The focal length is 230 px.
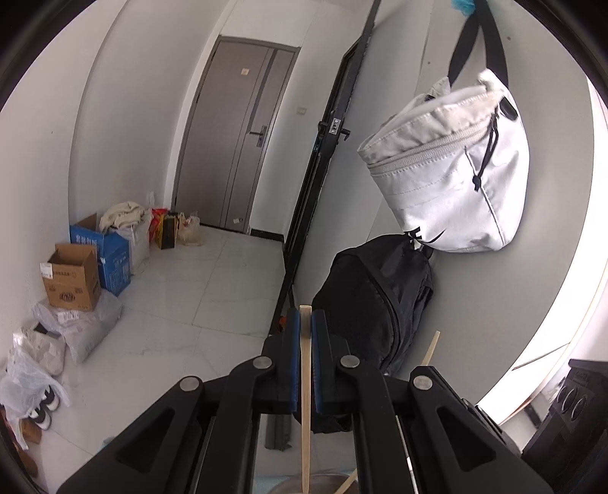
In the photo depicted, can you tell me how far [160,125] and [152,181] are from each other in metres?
0.499

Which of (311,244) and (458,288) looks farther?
(311,244)

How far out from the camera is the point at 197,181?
206.5 cm

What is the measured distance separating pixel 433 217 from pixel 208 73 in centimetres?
245.4

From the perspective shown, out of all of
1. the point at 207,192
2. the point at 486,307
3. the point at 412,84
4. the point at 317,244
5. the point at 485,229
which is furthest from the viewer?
the point at 207,192

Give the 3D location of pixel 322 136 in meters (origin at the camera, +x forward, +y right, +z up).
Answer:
(0.731, 0.065, 0.428)

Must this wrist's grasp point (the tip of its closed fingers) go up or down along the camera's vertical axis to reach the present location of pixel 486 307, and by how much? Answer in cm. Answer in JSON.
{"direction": "down", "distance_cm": 3.3}

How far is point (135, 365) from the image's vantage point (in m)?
0.682

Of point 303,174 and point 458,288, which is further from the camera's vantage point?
point 303,174

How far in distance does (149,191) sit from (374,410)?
7.087ft

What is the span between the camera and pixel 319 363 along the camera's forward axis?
0.079 m

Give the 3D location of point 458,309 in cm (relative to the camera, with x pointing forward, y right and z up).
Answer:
(30.4, 24.4, -7.8)

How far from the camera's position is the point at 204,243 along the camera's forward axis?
1.850 meters

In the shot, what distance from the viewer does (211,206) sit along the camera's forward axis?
2.195 meters

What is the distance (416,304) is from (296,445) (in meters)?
0.660

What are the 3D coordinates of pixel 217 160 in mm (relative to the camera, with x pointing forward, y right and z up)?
(2009, -824, 954)

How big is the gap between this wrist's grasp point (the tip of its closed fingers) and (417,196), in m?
0.196

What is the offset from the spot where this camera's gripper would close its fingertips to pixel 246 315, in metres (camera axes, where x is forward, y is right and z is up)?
(1.092, -0.310, -0.267)

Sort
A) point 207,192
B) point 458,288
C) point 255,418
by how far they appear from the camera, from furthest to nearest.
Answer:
point 207,192, point 458,288, point 255,418

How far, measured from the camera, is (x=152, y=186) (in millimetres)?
1661

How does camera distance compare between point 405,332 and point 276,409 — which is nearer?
point 276,409

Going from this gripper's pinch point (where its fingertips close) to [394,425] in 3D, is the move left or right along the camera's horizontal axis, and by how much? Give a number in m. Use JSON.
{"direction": "right", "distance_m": 0.025}

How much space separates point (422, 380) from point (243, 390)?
59 millimetres

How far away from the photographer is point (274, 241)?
7.767ft

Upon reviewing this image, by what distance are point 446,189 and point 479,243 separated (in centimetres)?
10.3

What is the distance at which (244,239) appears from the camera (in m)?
2.181

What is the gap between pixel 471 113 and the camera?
5.57 inches
